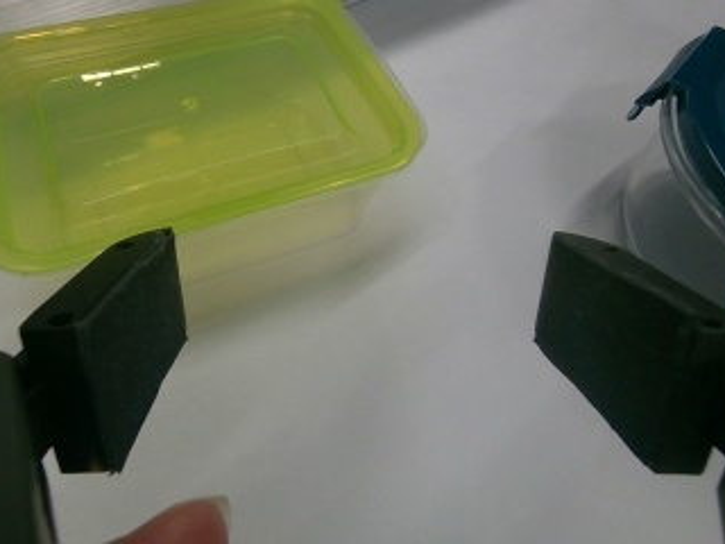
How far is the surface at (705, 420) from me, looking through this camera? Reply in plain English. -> The camera sees the surface at (705, 420) at a depth of 78 millimeters.
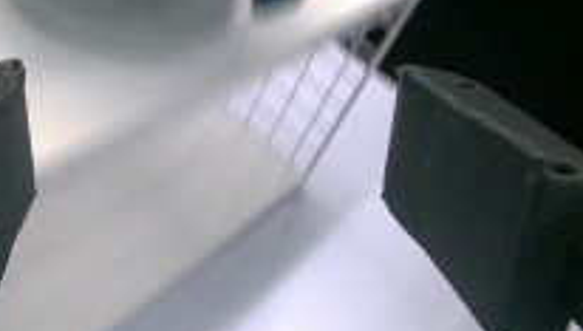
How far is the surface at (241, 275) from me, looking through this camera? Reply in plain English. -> The camera sees the surface at (241, 275) at a depth of 438 millimeters.
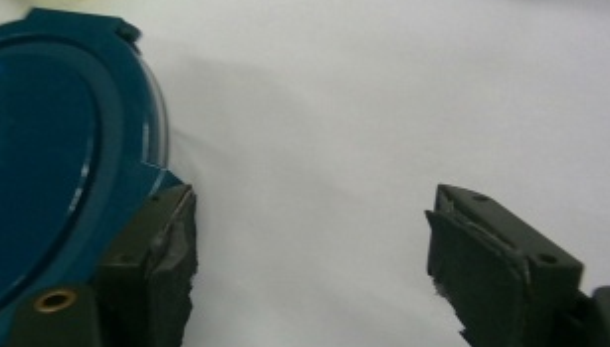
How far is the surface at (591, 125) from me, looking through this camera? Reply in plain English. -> The camera sees the surface at (591, 125) at a depth of 172 millimeters.
